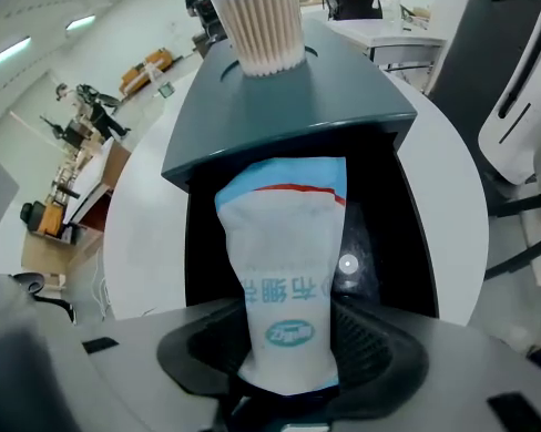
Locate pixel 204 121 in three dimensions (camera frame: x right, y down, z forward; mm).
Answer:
(-44, -61, 100)

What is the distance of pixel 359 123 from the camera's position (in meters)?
0.068

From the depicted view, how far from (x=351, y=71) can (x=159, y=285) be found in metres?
0.260

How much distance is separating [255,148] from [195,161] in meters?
0.035

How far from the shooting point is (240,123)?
0.088m

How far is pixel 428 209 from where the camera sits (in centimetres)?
11.0

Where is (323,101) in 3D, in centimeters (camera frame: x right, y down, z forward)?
(2.7, -6.3, 7.7)

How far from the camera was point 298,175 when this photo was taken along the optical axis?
0.086 m

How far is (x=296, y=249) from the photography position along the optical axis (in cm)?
7.9

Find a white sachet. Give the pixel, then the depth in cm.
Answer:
(285, 261), 7.8 cm

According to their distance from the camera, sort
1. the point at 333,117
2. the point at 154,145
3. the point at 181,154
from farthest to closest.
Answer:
the point at 154,145 → the point at 181,154 → the point at 333,117

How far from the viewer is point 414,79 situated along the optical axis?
3.114 feet

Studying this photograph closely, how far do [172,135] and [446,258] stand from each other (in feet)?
0.769

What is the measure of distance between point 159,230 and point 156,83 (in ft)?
2.713

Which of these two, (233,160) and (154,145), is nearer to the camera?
(233,160)

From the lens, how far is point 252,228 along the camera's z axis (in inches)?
3.37

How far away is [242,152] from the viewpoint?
0.276ft

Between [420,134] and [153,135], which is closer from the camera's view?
[420,134]

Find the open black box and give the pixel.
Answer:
[404, 217]
